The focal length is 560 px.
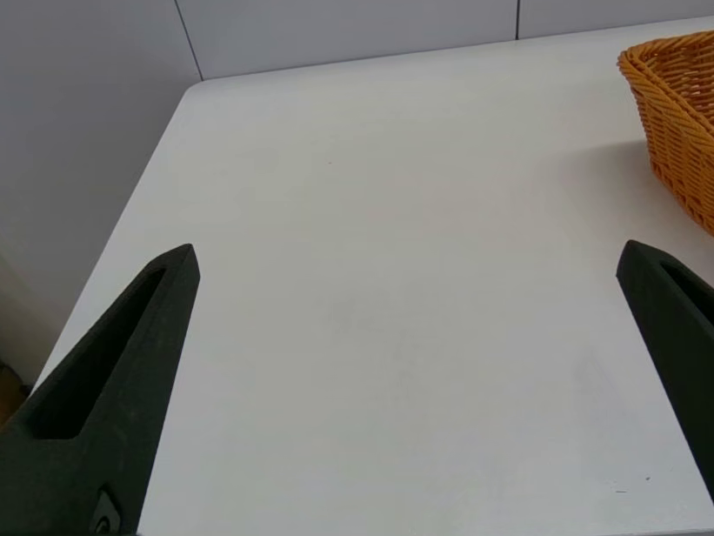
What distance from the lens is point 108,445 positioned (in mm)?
76

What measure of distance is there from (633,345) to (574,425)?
2.89 inches

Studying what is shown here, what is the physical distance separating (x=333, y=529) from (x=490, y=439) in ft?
0.320

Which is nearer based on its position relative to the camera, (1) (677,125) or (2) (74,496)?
(2) (74,496)

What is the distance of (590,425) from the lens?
30.6 cm

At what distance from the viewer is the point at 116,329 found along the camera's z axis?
9.4 cm

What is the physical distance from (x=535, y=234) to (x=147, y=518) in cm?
32.2

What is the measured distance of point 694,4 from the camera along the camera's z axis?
2.155ft

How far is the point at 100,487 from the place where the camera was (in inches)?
2.88

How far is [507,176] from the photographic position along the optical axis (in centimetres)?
48.6

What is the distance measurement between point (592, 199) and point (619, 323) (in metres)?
0.132

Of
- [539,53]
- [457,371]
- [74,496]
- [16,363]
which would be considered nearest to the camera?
[74,496]

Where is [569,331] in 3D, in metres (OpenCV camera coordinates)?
(0.137, 0.041, 0.355)

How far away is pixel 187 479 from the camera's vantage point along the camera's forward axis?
1.030 ft

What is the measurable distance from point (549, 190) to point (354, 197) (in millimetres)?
164

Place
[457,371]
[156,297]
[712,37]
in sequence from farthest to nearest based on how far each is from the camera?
[712,37] > [457,371] > [156,297]

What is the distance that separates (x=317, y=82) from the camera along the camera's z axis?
66.2cm

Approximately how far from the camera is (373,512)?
0.286 m

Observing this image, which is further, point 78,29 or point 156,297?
point 78,29

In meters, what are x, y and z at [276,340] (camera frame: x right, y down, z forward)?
(-0.054, 0.049, 0.381)

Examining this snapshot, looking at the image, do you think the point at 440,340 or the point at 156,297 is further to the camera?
the point at 440,340

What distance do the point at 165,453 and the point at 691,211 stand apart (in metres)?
0.401

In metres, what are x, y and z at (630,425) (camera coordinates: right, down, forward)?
(0.152, 0.087, 0.303)
